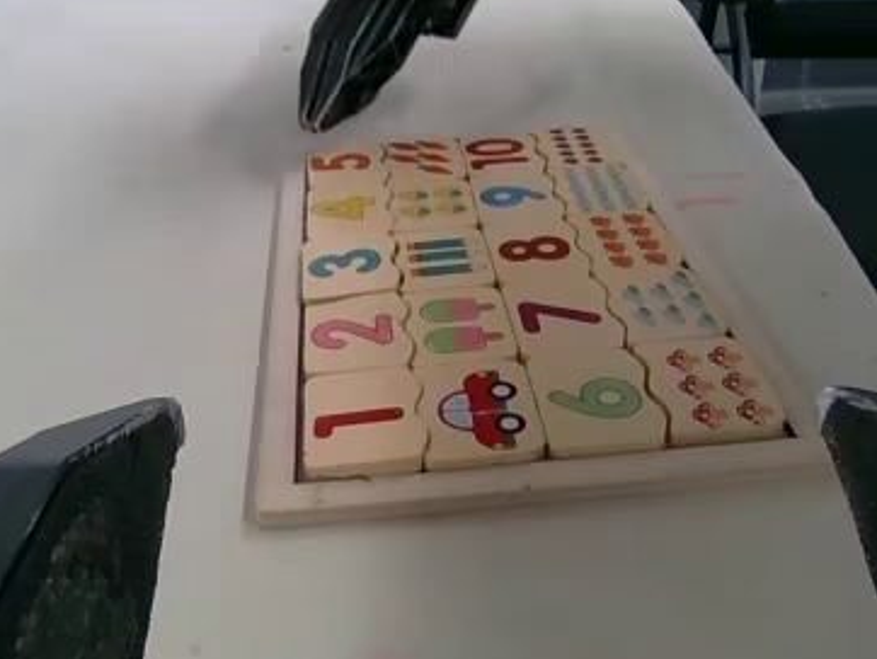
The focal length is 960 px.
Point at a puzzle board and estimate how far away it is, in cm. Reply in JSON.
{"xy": [502, 328], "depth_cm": 25.3}
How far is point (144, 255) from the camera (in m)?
0.305
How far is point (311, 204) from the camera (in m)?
0.323
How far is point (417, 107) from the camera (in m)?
0.397
